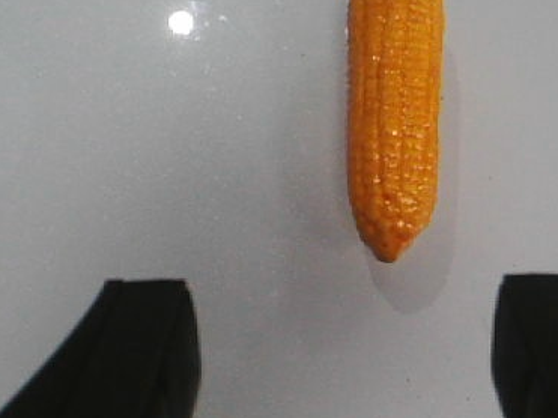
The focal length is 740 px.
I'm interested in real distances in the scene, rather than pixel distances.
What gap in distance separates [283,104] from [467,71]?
8.9 centimetres

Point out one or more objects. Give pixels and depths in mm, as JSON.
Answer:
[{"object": "corn", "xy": [394, 130], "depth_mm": 297}]

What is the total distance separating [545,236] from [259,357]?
13.3 cm

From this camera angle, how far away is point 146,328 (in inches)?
3.82

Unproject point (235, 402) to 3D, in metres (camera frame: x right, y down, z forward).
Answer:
(-0.017, 0.077, 0.310)

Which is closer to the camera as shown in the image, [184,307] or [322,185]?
[184,307]

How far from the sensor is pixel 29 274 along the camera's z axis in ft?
1.084

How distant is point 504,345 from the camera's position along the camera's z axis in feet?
0.343

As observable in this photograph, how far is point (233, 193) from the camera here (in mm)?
335

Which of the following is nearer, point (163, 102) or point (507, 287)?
point (507, 287)

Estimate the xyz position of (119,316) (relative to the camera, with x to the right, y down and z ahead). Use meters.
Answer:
(-0.020, 0.014, 0.099)

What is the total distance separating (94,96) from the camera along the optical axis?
0.353 metres

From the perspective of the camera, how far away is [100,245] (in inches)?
13.07

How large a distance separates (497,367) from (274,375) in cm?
20.8

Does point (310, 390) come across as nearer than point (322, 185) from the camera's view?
Yes

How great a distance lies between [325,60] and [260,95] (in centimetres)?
3.6

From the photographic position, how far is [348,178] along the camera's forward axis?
30.8 centimetres

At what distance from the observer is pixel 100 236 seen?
333 mm
